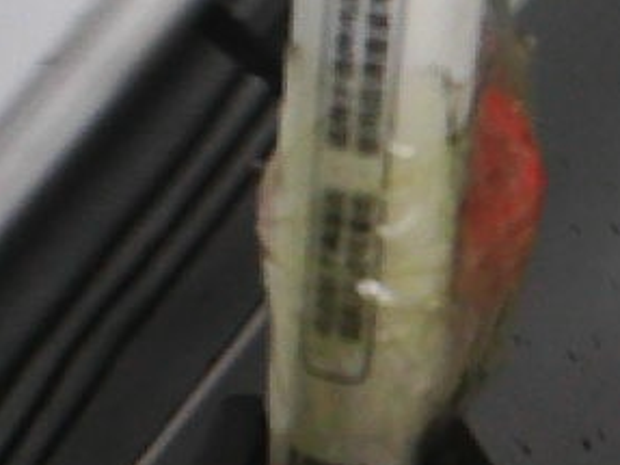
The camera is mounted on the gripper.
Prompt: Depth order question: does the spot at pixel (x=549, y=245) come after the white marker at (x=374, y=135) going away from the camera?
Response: Yes.

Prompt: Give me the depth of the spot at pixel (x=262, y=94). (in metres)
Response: Depth: 0.418 metres.

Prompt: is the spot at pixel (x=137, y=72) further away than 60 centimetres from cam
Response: No.

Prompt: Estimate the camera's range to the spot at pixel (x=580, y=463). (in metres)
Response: Approximately 0.994 metres.

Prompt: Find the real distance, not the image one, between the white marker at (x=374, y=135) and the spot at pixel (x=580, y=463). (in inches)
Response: Around 38.2 inches, point to point.

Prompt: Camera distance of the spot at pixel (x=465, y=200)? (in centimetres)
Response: Around 9.2 centimetres.

